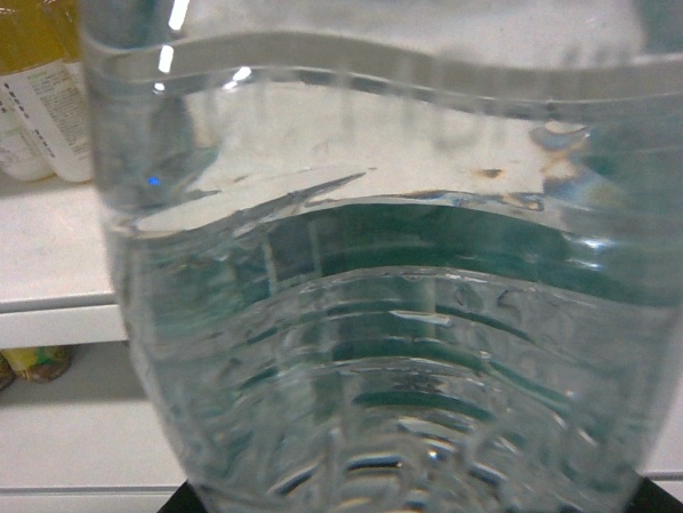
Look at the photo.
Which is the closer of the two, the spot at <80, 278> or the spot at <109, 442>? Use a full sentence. From the camera's viewpoint, the closer of the spot at <80, 278> and the spot at <109, 442> is the spot at <80, 278>.
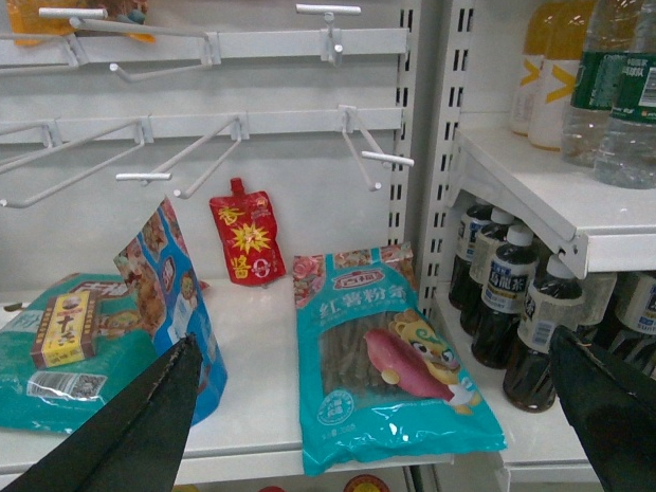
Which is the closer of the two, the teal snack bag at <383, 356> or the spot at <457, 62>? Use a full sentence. From the camera's viewpoint, the closer of the teal snack bag at <383, 356> and the spot at <457, 62> is the teal snack bag at <383, 356>.
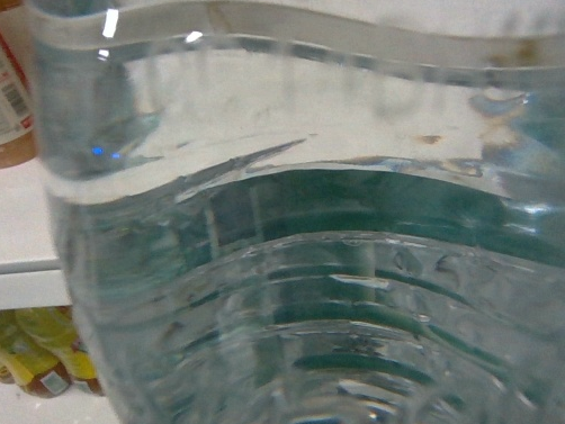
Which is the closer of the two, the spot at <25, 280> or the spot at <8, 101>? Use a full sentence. From the camera's viewpoint, the closer of the spot at <25, 280> and the spot at <8, 101> is the spot at <25, 280>.
